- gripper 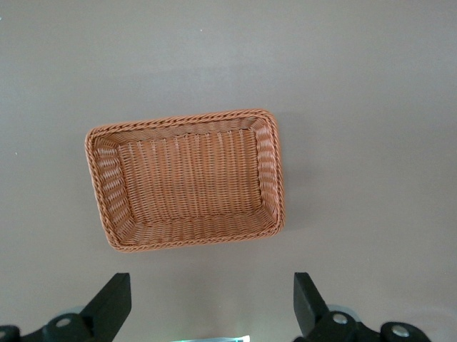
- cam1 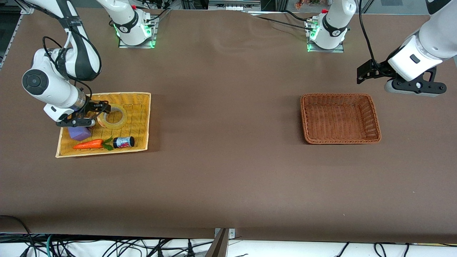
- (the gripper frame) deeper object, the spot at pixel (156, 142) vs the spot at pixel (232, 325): spot at pixel (232, 325)
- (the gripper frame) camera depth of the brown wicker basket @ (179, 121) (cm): 48
